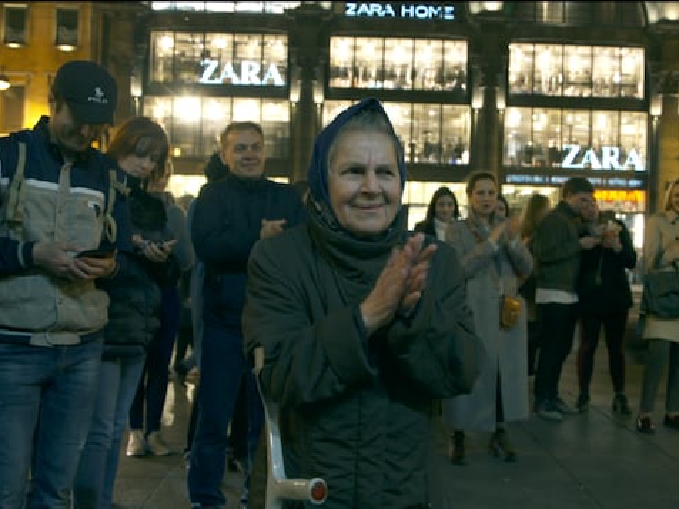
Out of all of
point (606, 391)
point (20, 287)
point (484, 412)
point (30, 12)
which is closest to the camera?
point (20, 287)

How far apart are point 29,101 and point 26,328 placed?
42776mm

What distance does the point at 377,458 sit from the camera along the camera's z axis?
2336mm

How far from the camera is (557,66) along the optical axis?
44.6 m

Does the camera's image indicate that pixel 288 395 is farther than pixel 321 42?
No

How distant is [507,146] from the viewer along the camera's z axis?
44360 mm

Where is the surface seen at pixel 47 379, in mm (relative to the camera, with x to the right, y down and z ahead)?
(-1168, 503, 3601)

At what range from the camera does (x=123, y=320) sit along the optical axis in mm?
4655

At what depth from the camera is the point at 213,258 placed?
517 cm

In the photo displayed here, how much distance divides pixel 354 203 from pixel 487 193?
185 inches

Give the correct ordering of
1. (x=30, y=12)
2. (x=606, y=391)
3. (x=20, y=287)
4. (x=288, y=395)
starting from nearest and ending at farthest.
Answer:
1. (x=288, y=395)
2. (x=20, y=287)
3. (x=606, y=391)
4. (x=30, y=12)

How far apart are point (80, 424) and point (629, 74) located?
4496cm

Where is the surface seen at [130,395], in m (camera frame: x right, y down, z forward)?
(-1.16, 0.79, 5.00)

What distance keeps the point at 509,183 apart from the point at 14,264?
41928mm

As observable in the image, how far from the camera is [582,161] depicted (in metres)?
44.4

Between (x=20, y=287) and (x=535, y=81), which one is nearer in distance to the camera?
(x=20, y=287)

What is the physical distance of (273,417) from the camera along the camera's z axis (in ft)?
8.01

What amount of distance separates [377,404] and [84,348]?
1.80 m

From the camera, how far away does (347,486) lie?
7.61 feet

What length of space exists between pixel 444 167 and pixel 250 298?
4237 cm

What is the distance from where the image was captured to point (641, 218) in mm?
43787

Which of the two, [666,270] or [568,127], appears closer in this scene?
[666,270]

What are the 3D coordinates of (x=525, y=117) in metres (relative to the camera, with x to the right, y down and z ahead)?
(9.41, -6.92, 44.61)
